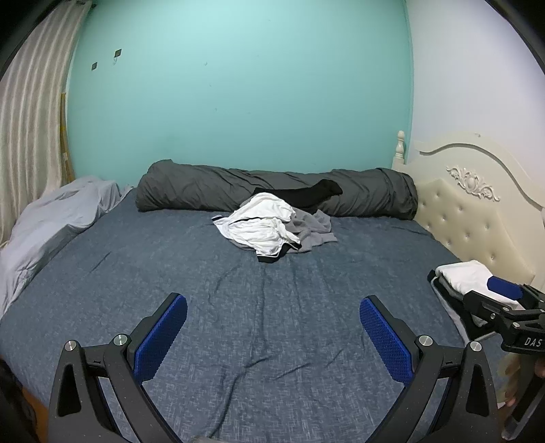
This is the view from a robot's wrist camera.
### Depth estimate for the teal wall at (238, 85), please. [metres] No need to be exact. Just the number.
1.08

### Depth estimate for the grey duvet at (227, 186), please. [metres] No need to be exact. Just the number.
1.12

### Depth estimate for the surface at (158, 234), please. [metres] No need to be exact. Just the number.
0.87

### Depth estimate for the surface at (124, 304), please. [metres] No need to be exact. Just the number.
0.50

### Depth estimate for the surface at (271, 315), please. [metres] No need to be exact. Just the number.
0.56

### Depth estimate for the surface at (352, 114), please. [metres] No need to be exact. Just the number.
1.18

